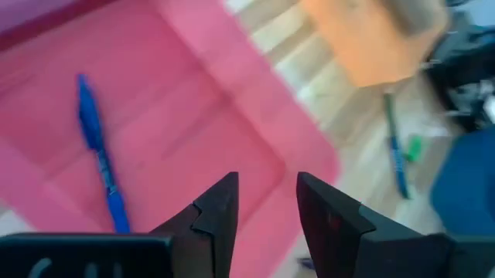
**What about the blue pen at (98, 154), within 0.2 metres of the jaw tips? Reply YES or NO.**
YES

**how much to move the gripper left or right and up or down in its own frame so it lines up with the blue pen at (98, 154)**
left: 0.130 metres / down: 0.022 metres

